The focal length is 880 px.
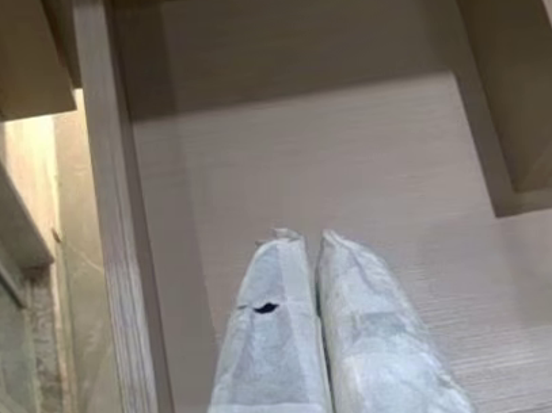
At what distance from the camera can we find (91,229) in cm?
87.4

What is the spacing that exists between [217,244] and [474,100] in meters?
0.210

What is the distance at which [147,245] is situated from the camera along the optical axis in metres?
0.536

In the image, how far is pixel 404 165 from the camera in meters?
0.619

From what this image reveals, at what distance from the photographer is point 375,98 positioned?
640 mm

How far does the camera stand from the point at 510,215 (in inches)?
23.77

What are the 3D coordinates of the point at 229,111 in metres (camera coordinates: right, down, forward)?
(-0.036, -0.067, 0.635)

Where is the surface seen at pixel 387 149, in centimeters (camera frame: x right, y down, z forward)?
(7.5, -3.9, 62.3)

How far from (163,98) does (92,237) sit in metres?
0.275

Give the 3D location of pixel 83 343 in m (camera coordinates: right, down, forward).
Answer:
(-0.185, 0.129, 0.802)

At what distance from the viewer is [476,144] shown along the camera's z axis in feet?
2.050

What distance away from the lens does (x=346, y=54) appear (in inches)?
25.77

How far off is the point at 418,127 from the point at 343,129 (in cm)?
5.3

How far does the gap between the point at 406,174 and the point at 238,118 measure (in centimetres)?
12.5

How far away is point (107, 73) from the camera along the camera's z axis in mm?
512

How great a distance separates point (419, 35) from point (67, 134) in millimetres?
415

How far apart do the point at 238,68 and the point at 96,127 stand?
7.04 inches

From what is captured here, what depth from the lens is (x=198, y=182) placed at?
61.1 centimetres

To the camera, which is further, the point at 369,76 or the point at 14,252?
the point at 14,252
